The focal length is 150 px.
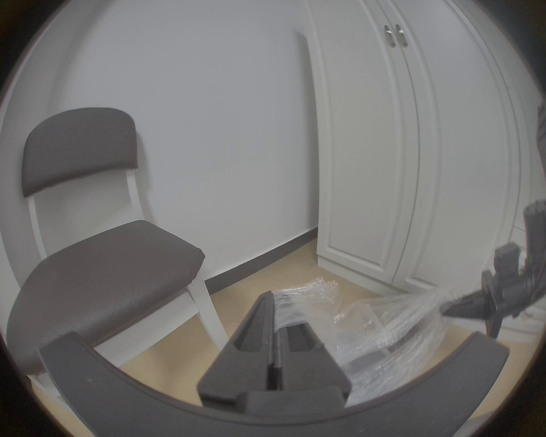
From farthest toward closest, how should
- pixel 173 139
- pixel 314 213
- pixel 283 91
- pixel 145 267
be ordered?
pixel 314 213 > pixel 283 91 > pixel 173 139 > pixel 145 267

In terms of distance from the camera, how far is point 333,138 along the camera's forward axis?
1.753 feet

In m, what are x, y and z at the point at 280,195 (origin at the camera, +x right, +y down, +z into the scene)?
(0.040, -0.127, 0.798)

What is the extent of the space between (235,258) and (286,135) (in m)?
0.698

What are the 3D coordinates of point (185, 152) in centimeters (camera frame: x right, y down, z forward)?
(-31.3, -23.7, 45.3)

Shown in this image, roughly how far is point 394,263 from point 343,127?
0.570m

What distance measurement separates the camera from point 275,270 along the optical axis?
0.805 meters

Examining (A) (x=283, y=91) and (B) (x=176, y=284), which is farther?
(A) (x=283, y=91)

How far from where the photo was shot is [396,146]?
0.366 metres

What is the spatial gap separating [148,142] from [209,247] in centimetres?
46.6

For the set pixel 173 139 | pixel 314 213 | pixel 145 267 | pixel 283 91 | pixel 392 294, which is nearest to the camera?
pixel 145 267

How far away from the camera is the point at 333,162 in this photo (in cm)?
57.0

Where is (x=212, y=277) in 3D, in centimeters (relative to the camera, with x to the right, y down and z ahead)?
(-27.9, 27.2, 62.7)

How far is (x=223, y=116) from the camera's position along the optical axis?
0.504m

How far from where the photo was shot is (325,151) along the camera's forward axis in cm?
57.8

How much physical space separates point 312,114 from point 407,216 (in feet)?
2.719

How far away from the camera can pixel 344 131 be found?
489mm

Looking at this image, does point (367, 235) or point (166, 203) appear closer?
point (166, 203)

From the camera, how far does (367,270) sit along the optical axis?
0.559 meters

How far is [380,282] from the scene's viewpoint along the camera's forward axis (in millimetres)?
526

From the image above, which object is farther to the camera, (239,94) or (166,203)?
(239,94)

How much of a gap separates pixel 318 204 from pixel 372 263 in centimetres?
61.0

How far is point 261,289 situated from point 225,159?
0.609m
